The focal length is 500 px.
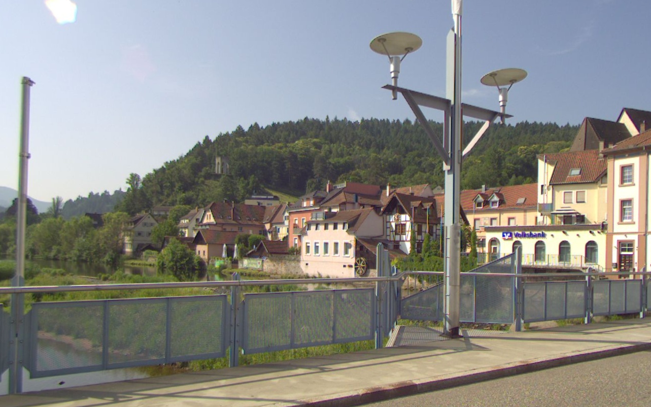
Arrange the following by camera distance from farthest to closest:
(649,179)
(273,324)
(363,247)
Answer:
(363,247), (649,179), (273,324)

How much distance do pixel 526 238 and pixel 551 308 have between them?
44.6 m

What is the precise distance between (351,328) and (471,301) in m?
3.16

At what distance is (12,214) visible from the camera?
4.88 metres

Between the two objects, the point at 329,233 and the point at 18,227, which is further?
the point at 329,233

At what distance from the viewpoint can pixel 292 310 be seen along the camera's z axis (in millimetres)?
6460

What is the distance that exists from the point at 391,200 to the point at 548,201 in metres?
22.3

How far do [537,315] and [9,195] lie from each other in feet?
28.2

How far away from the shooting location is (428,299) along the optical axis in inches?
363

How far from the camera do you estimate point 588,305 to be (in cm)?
1022

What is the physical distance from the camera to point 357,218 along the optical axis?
72.4 m

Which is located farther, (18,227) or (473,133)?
(473,133)

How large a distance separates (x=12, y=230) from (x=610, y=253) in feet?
161

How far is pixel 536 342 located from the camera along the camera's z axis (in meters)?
7.21

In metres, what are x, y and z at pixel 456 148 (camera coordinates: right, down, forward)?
(2.20, -0.86, 8.42)

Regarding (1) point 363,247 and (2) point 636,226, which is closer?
(2) point 636,226

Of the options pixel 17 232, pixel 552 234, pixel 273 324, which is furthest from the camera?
pixel 552 234

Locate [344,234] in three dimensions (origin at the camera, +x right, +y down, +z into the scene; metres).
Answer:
(2.87, 4.36, 72.63)

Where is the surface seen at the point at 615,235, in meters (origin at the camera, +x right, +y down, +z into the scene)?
(25.86, 2.76, 44.36)

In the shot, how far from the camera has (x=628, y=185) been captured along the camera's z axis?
43814 mm

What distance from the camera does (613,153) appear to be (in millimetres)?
45309

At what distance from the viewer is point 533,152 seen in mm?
68441

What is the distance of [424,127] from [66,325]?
5773 mm
